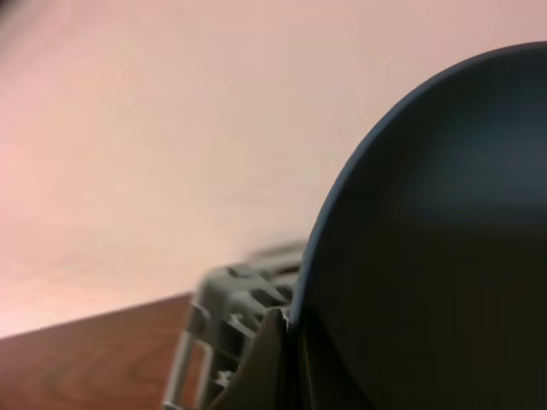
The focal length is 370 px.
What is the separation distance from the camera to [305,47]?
0.855ft

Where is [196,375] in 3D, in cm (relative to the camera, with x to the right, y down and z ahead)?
(-7.5, 16.7, 36.4)

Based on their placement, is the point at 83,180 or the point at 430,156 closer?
the point at 430,156

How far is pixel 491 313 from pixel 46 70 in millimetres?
341

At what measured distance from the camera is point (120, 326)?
60.7 centimetres

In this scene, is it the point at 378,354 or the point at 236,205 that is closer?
the point at 378,354

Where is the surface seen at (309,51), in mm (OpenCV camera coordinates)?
(26, -109, 263)

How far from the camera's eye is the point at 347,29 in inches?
9.76

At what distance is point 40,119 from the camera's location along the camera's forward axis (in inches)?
13.10

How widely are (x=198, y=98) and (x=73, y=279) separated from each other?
41.1cm

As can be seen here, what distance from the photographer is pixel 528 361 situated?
0.446 feet

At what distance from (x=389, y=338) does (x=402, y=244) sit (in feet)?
0.106

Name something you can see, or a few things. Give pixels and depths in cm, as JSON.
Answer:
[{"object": "dark-blue bowl", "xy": [489, 229], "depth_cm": 13.7}]

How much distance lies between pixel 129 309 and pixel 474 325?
0.595m

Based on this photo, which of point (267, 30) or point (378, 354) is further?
point (267, 30)

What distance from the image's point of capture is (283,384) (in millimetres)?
64

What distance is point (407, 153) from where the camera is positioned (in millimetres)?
127

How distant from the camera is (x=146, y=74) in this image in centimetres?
29.0
